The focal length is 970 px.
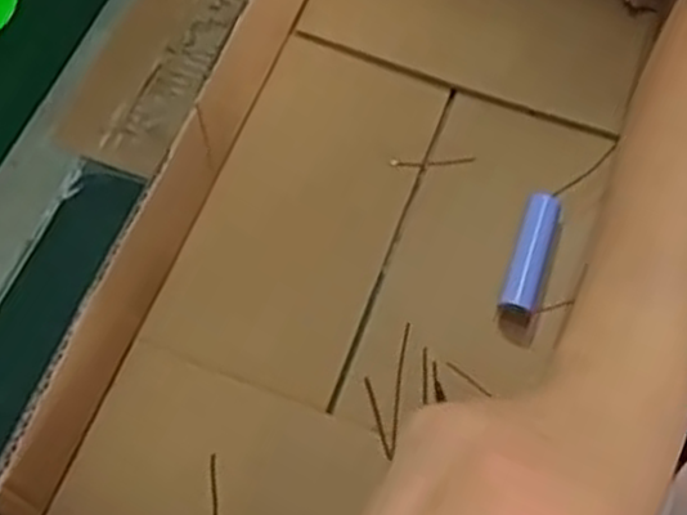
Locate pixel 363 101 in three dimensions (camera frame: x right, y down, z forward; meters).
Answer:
(0.011, -0.088, 0.535)

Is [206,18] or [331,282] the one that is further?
[206,18]

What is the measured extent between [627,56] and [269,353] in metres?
0.27

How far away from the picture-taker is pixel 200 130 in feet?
1.49

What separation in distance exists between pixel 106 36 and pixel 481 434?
373mm

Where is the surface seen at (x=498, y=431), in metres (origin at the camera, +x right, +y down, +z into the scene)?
(0.046, 0.051, 0.286)

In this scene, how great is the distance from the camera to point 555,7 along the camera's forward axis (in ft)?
1.86

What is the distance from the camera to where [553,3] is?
56.8 centimetres

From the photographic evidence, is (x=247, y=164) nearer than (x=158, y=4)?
Yes

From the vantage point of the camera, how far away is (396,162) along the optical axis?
20.75 inches

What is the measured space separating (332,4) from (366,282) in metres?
0.16

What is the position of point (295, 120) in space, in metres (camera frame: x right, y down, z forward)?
(-0.026, -0.075, 0.521)

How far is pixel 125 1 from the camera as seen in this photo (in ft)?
1.85

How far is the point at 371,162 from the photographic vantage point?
524mm

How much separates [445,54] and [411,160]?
6.8cm

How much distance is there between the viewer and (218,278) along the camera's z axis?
48.2cm

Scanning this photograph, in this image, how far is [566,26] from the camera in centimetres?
56.2

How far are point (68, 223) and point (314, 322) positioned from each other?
0.14 meters

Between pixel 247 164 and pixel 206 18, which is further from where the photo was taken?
pixel 206 18

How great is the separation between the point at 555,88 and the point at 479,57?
0.153 ft

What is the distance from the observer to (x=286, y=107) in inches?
20.52
